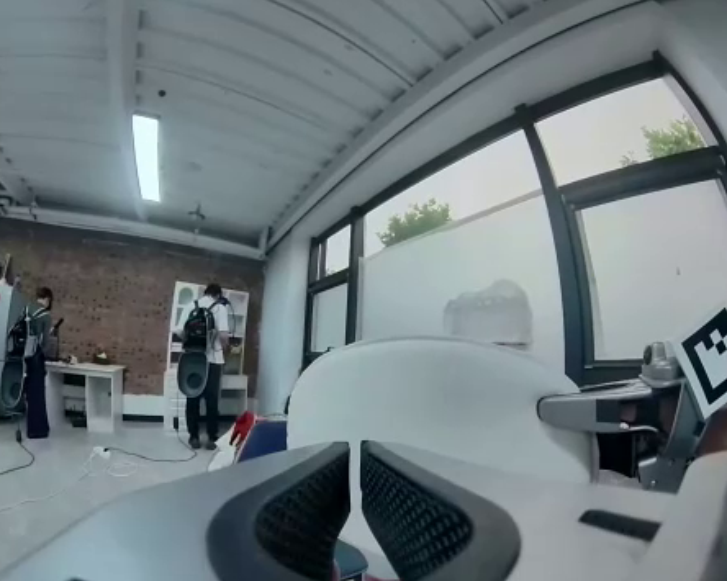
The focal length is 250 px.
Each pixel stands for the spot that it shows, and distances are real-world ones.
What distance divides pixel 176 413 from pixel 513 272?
371.0cm

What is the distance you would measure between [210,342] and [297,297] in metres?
1.217

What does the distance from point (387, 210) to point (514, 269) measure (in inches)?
57.34

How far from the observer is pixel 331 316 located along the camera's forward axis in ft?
9.245

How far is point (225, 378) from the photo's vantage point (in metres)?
2.863

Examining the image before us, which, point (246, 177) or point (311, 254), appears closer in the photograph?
point (246, 177)

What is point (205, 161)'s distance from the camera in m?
2.272

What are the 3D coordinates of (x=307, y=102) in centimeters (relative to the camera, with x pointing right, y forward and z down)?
(-43.8, 175.5, -153.6)

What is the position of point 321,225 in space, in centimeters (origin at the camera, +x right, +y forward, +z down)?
(-53.7, 317.6, -85.9)

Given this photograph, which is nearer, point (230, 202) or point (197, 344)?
point (197, 344)

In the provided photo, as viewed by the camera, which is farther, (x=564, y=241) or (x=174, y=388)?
(x=174, y=388)

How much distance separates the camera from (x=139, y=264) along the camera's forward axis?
290.7cm

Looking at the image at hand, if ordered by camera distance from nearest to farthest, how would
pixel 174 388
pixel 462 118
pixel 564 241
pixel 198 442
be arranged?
pixel 564 241 < pixel 462 118 < pixel 198 442 < pixel 174 388

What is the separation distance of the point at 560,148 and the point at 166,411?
4.410m

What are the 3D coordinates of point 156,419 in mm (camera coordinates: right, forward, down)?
(-2978, 2590, 1778)

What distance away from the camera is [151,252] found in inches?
119.44

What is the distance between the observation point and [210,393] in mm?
2359

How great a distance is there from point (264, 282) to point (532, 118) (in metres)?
4.116

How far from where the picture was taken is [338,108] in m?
1.839

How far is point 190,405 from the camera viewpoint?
2212mm

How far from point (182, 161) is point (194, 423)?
9.508 ft

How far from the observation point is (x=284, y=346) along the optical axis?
2.928m

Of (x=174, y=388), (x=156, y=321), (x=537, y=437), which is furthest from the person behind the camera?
(x=156, y=321)
